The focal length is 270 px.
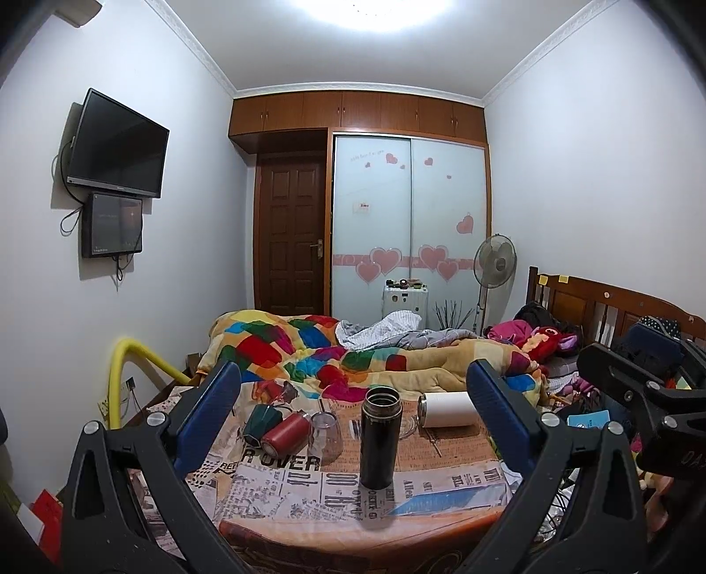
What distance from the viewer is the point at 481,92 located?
6.443 ft

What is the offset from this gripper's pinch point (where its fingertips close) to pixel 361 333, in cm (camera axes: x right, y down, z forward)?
(3.9, 21.0, 122.5)

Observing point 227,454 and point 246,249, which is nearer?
point 227,454

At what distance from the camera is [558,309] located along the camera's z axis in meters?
1.330

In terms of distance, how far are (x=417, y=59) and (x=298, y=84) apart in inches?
45.99

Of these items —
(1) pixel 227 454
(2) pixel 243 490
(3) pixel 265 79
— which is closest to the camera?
(2) pixel 243 490

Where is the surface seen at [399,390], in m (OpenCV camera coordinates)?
(0.163, 0.373, 0.892)

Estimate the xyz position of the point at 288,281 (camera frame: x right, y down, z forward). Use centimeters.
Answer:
(-75.0, -3.6, 309.0)

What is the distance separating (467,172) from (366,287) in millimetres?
1508

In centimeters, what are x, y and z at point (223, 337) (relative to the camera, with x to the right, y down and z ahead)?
(-54.5, 21.9, 102.6)

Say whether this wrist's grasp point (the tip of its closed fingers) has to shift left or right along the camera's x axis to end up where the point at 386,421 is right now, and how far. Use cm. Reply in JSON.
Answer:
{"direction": "right", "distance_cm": 4.8}

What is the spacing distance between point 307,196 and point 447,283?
1.790 metres

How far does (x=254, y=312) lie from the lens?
128.7 cm

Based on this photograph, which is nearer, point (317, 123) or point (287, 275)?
point (317, 123)

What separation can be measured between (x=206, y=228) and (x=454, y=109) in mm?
2620

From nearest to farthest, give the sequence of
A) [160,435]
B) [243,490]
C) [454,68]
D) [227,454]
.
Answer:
[160,435] → [243,490] → [227,454] → [454,68]

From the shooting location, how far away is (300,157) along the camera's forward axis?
288.8cm

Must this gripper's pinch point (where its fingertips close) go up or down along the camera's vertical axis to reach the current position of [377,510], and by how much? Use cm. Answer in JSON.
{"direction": "down", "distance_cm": 35.0}

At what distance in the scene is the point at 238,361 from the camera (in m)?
0.905

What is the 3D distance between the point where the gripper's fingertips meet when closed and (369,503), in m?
0.416

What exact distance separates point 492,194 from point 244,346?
8.208 feet

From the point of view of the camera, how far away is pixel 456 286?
2461mm

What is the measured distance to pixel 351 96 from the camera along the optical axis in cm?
216.2

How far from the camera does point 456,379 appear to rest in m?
0.881

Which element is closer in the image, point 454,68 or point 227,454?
point 227,454

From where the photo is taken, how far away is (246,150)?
8.881 feet

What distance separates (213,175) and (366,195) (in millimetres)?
1413
